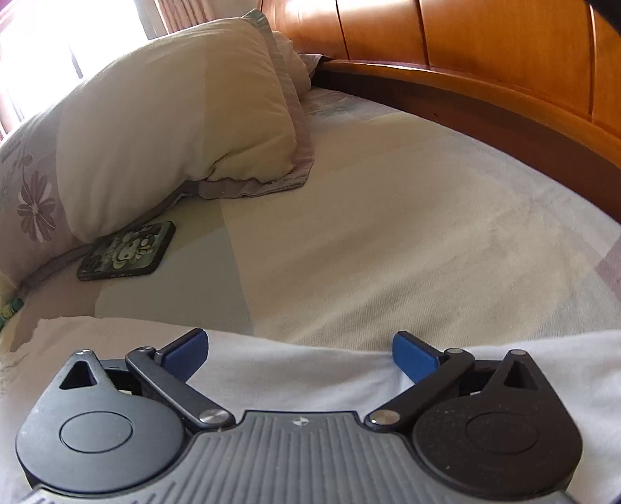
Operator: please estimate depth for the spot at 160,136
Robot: It's 0.281 meters away.
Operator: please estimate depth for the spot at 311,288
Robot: It's 0.197 meters away.
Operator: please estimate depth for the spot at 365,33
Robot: It's 0.404 meters away.
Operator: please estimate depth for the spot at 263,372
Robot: It's 0.158 meters away.
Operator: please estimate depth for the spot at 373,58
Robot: It's 0.428 meters away.
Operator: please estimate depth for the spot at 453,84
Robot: It's 0.275 meters away.
